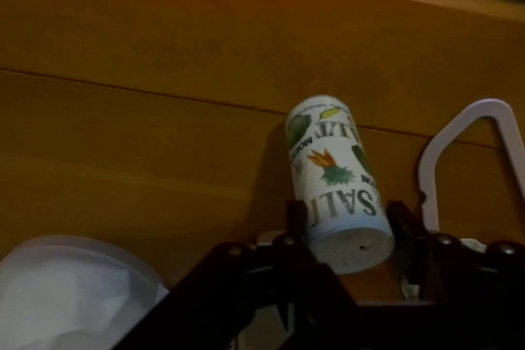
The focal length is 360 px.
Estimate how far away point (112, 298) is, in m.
0.295
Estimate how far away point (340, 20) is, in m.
0.206
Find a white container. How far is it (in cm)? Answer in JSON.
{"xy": [349, 232], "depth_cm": 14.9}
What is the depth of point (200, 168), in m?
0.271
